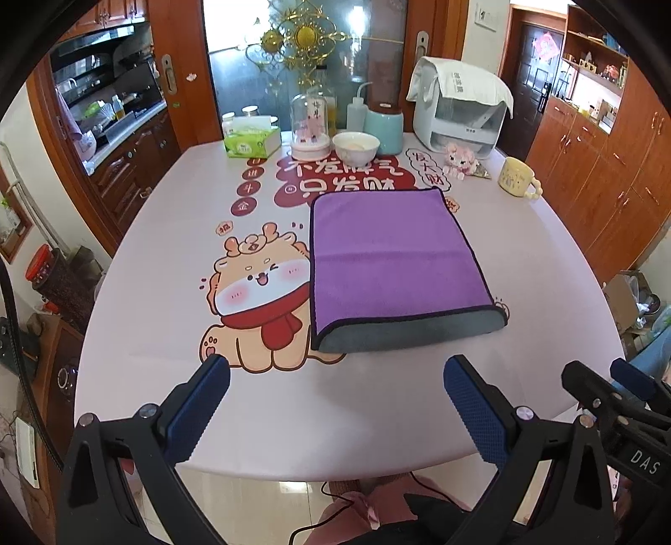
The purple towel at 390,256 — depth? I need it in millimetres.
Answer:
I'd estimate 414 millimetres.
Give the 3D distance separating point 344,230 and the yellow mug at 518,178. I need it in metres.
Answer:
About 0.511 metres apart.
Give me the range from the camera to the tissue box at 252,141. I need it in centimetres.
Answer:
I'd say 56.8 centimetres.
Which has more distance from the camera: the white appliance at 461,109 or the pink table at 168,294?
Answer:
It would be the white appliance.
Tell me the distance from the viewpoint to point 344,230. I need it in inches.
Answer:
I'd estimate 17.5 inches.
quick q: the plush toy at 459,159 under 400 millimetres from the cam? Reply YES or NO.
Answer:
NO
